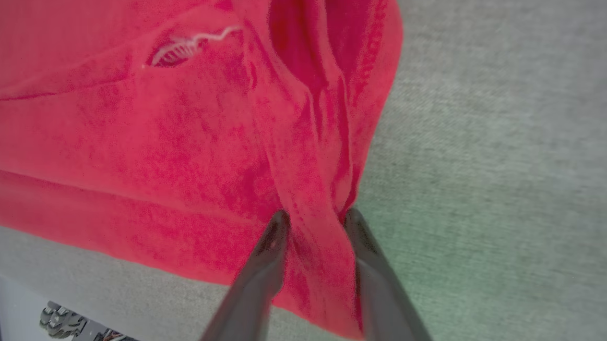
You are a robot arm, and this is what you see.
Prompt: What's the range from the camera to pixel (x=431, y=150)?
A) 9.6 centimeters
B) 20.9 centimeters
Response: A

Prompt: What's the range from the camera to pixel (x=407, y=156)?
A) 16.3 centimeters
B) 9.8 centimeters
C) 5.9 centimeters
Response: B

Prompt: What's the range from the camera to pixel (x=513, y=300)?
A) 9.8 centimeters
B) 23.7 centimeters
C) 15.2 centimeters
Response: A

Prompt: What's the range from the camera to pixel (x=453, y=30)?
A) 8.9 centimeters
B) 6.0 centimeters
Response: A

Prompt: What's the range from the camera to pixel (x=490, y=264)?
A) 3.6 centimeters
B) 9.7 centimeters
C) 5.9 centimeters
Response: B

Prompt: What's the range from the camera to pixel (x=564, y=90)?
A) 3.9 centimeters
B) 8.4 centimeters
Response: B

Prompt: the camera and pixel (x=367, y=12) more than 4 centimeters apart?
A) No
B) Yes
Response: B

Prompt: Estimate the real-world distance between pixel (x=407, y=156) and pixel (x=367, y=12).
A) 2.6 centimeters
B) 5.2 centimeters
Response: B

